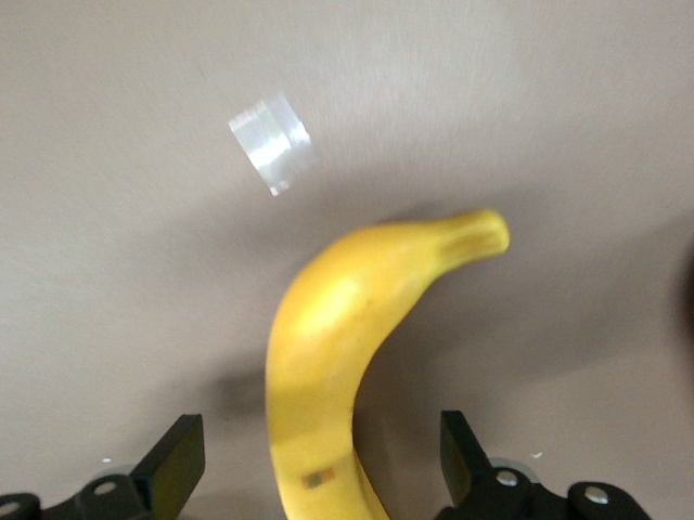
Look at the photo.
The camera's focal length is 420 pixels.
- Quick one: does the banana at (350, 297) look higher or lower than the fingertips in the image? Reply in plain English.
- In the image, the banana at (350, 297) appears higher than the fingertips.
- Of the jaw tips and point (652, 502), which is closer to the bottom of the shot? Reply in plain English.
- Point (652, 502) is closer to the bottom edge than the jaw tips.
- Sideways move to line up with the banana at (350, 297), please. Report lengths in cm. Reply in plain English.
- It's 1.1 cm to the right.
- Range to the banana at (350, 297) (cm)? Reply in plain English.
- Around 13.5 cm.
